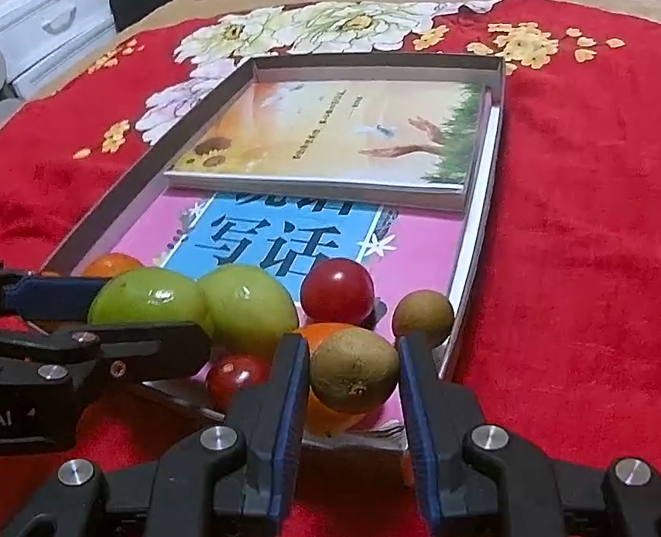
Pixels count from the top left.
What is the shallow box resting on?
A red floral tablecloth
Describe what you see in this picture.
Black gripper jaws close around a small round brown fruit in front of a shallow box. The box holds books with Chinese writing on the covers, along with green, red, orange and brown fruits. Everything rests on a red cloth decorated with flowers.
How far from the camera would you say the brown longan seen at <353, 371> is? (Unit: meters)
approx. 0.112 meters
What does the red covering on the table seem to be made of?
It seems to be made of fabric.
